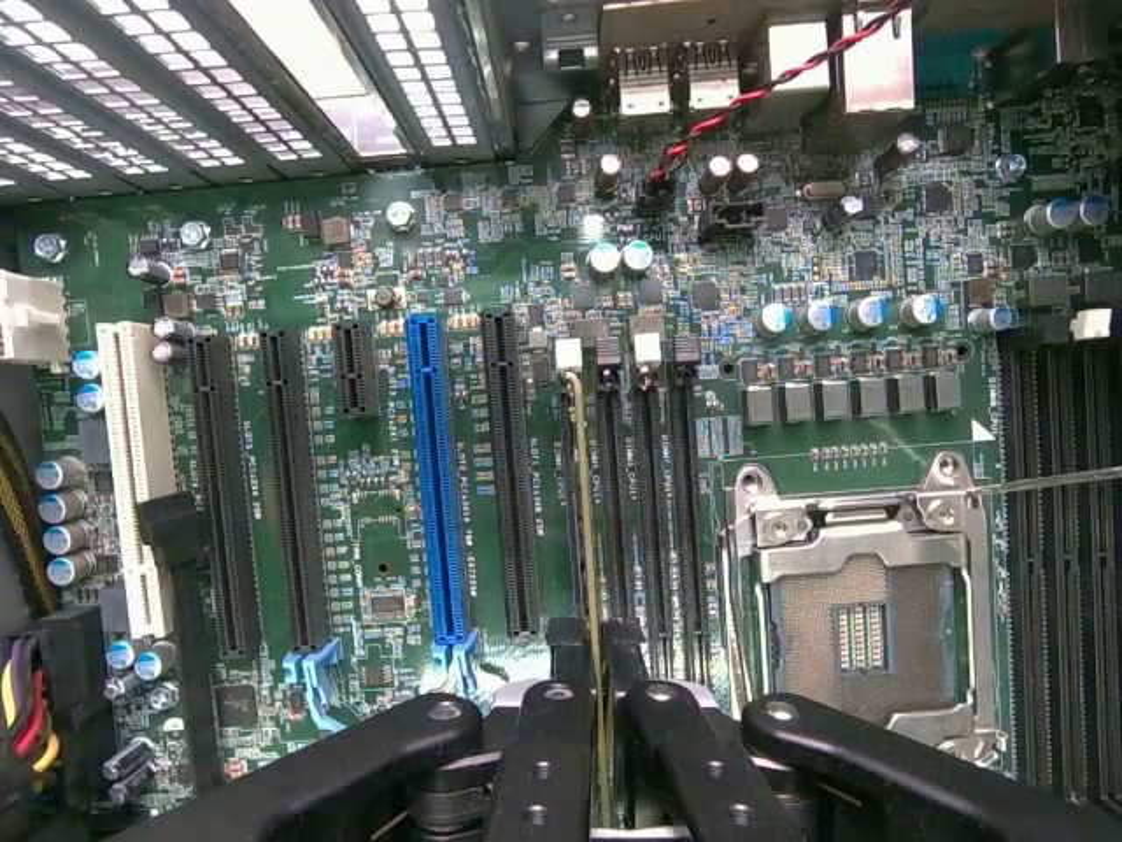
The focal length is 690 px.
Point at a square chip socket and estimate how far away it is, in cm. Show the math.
Location: (870, 588)
Opposite edges: (757, 620), (991, 606)
Size in the image = sqrt((991 - 757)^2 + (620 - 606)^2) = 234 px
Real size ≈ 6.8 cm
Depth = focal length * real size / size in the image = 690 * 6.8 / 234 = 20.1 cm
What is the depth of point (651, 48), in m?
0.175
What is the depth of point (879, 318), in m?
0.187
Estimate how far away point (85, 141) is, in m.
0.159
